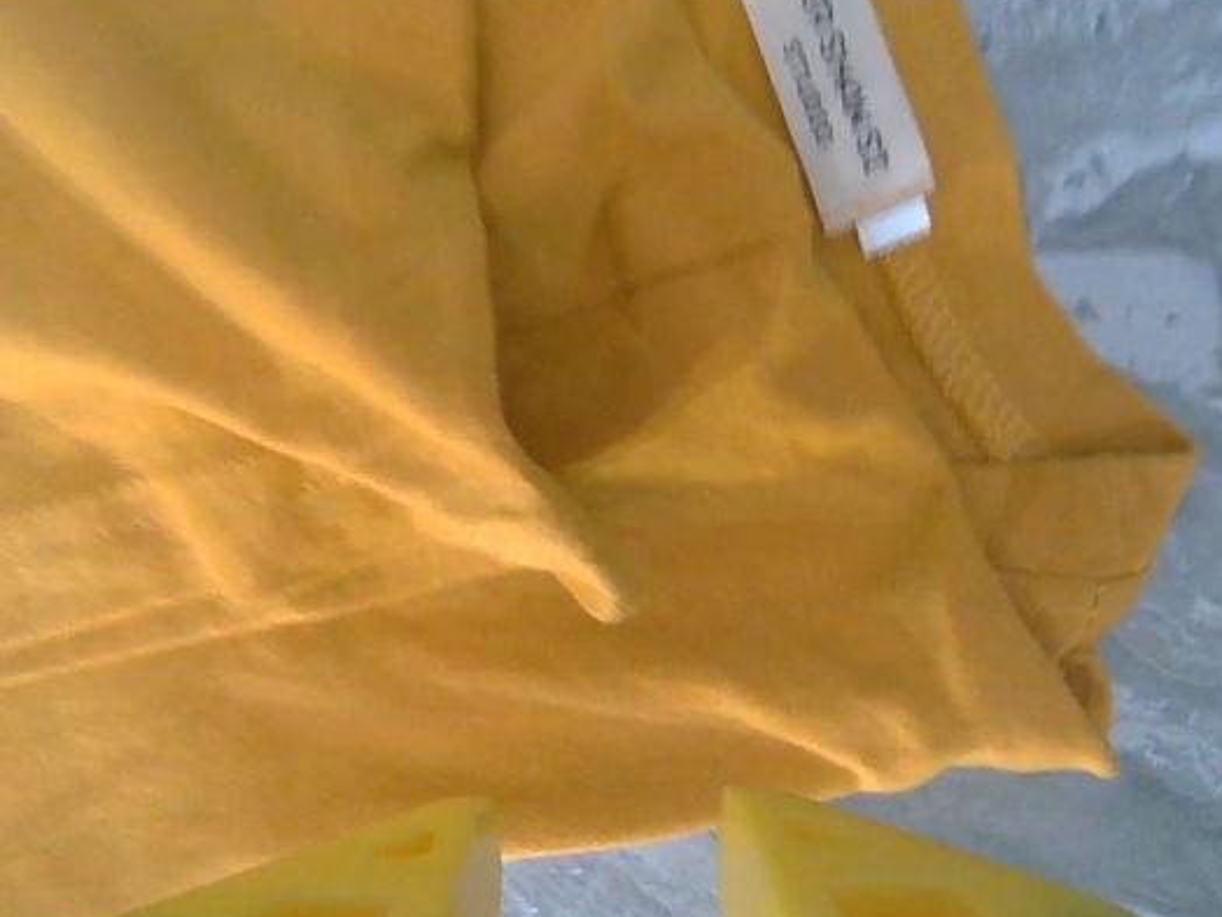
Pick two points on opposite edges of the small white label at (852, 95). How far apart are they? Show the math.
True size ≈ 1.7 cm
Opposite edges: (785, 120), (899, 79)
Size in pixels = √((899 - 785)² + (120 - 79)²) = 121 px
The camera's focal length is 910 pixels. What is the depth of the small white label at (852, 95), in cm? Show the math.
Depth = focal length × true size / size in pixels = 910 × 1.7 / 121 = 12.8 cm
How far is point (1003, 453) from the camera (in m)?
0.138
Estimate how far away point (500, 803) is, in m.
0.150
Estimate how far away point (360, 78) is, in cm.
12.7
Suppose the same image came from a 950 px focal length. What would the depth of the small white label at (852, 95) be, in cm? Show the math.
Depth = focal length × true size / size in pixels = 950 × 1.7 / 121 = 13.3 cm
